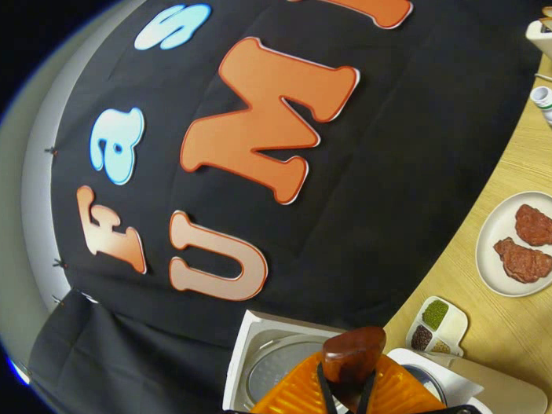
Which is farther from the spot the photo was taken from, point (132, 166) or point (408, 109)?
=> Point (132, 166).
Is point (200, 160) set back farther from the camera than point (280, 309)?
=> Nope.
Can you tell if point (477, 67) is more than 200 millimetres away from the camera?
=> Yep.
